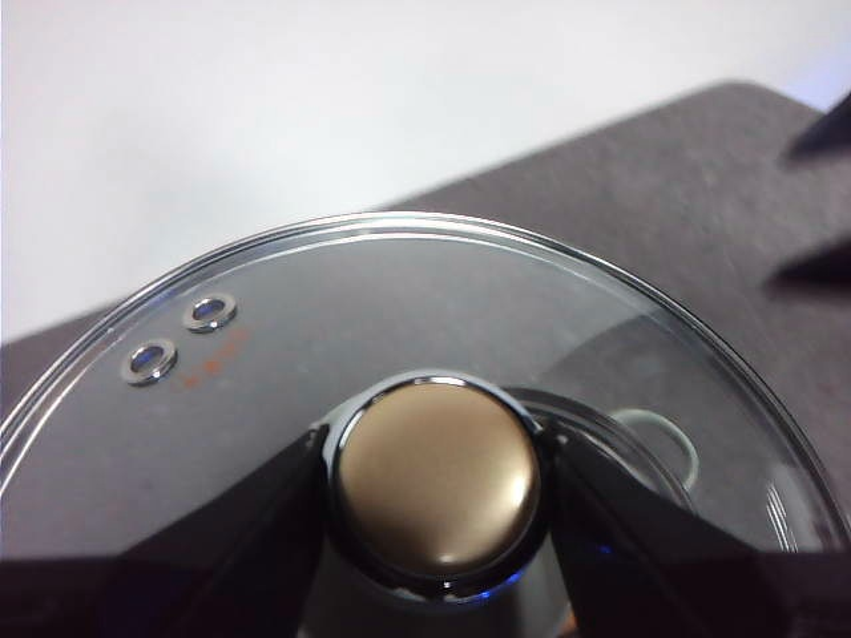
Along the camera's viewing axis, the knob seen at (436, 487) is 11.0 cm out.
The real width of the knob seen at (436, 487) is roughly 4.2 cm.
